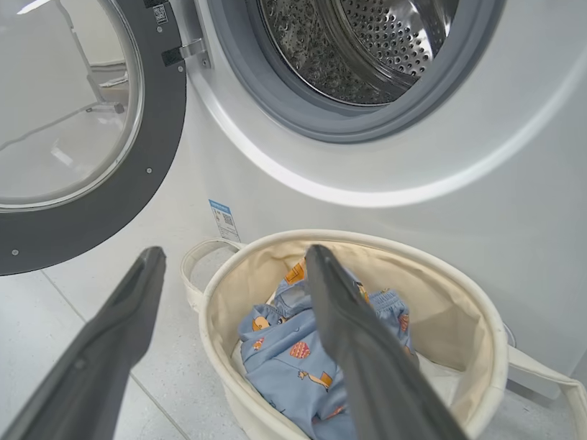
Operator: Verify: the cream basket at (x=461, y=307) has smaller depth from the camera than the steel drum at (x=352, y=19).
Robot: yes
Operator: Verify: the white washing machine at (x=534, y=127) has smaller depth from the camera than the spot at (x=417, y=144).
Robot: yes
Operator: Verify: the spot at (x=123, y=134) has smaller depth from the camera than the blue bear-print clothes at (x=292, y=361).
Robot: no
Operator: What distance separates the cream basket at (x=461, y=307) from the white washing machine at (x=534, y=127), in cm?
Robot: 18.7 cm
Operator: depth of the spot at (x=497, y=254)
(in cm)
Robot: 39.1 cm
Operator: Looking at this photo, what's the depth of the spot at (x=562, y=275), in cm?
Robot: 36.0 cm
